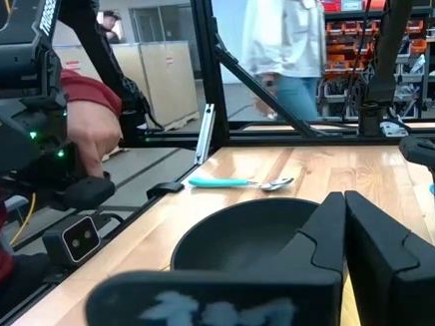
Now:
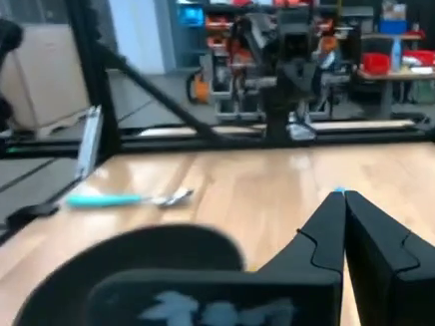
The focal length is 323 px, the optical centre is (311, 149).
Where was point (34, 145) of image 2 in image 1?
[164, 135]
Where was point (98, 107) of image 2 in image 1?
[211, 105]
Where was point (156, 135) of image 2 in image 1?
[258, 130]
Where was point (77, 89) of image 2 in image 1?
[186, 96]
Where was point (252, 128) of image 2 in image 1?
[345, 125]
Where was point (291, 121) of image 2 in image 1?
[385, 118]
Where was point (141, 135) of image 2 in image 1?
[245, 129]
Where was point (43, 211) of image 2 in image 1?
[173, 188]
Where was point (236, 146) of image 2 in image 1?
[330, 141]
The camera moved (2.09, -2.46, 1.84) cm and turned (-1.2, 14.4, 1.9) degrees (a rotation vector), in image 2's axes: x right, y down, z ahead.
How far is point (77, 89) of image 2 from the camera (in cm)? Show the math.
In image 1: (186, 96)
Lens distortion: small
Without the rotation = (186, 96) rotated by (1.2, -14.4, -1.9) degrees = (77, 87)
Shift in y = 87 − 89 = -2 px, too small to triangulate
Depth by eye ≈ 358.4 cm
